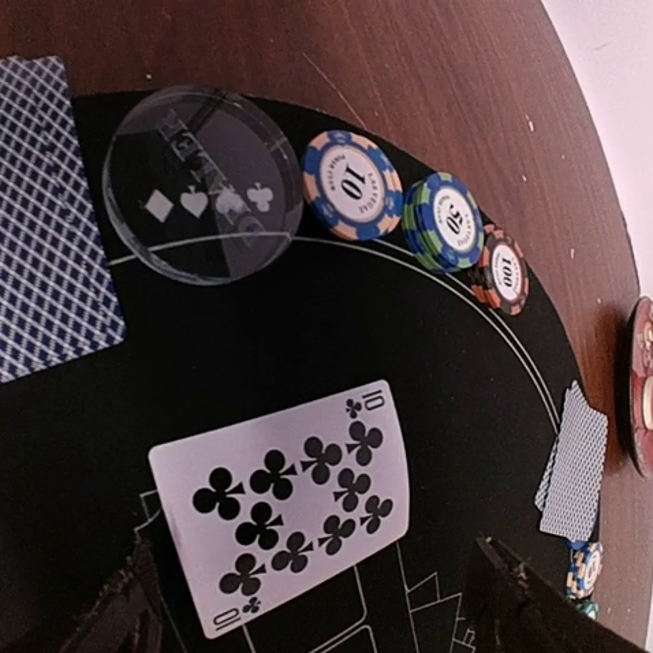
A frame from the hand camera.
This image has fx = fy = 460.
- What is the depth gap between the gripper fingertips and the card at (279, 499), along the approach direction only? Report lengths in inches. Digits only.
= 1.4
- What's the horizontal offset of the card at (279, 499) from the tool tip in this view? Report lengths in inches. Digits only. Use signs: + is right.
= -0.4
